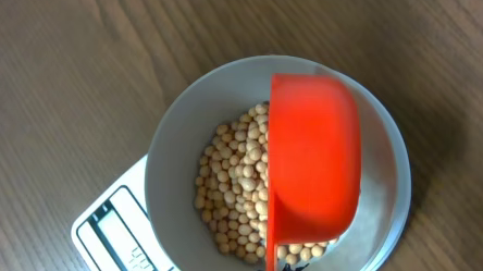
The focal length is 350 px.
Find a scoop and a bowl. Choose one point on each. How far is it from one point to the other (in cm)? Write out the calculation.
Scoop: pixel (314, 149), depth ≈ 10.6 cm
Bowl: pixel (232, 88), depth ≈ 18.5 cm
Difference across the image ≈ 5.0 cm
Depth difference = 18.5 − 10.6 = 7.9 cm
Total distance = √(difference across the image² + depth difference²) = √(5.0² + 7.9²) = 9.3 cm
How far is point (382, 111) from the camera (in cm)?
20.5
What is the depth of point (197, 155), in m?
0.207
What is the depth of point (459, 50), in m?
0.236
